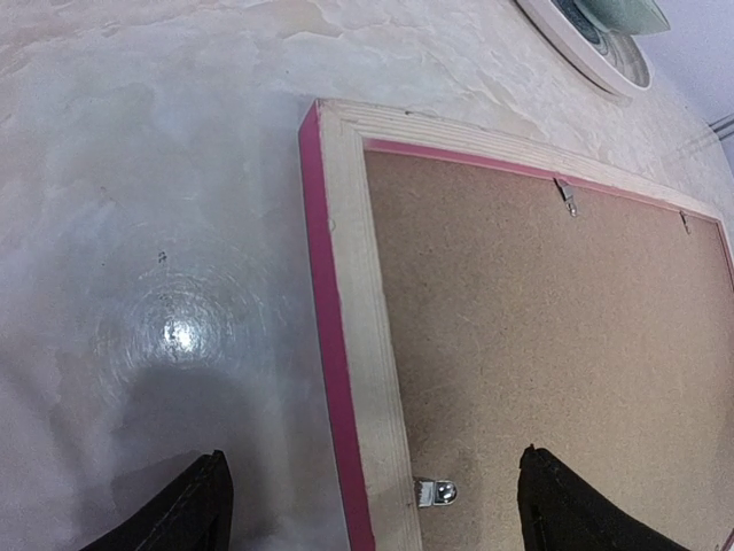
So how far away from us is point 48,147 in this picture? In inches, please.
Roughly 3.8 in.
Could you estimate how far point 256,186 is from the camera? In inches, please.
Roughly 4.9 in.
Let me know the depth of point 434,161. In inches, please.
Roughly 5.6 in.
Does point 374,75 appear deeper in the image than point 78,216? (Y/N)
Y.
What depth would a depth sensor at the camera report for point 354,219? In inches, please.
Roughly 4.5 in.
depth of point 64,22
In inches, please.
Roughly 4.1 in.
